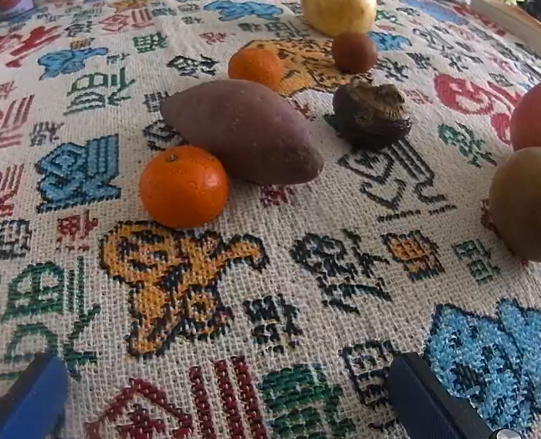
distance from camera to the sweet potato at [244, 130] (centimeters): 14.2
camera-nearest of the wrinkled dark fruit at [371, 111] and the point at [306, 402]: point at [306, 402]
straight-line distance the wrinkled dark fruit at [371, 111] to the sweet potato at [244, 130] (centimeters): 7.1
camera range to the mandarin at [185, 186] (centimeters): 13.2
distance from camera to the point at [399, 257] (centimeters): 14.3
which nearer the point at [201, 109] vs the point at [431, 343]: point at [431, 343]
